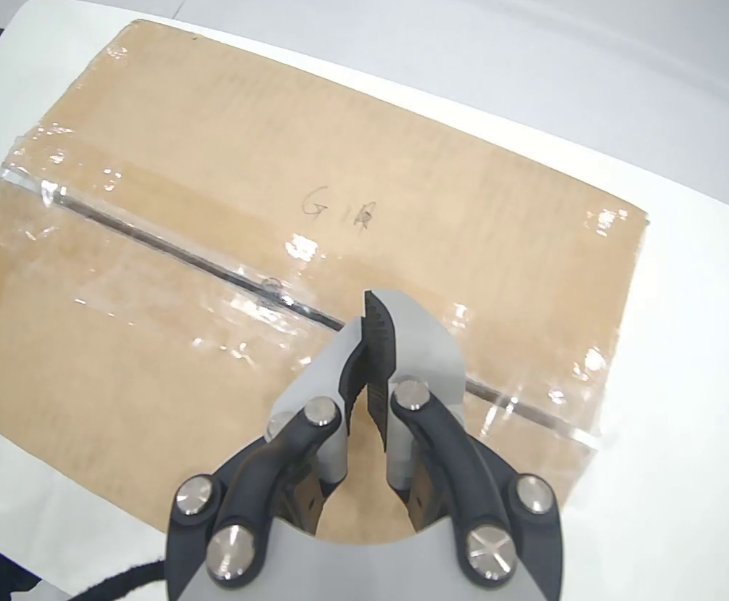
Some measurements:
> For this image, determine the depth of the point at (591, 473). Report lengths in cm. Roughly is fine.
About 30 centimeters from the camera.
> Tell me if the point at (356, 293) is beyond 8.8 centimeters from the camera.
Yes
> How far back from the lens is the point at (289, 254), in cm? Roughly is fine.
About 17 centimeters from the camera.
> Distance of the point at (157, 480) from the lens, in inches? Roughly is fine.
It's 6 inches away.
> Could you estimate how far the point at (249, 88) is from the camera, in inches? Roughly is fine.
The depth is 7 inches.
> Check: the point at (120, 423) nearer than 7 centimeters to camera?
No
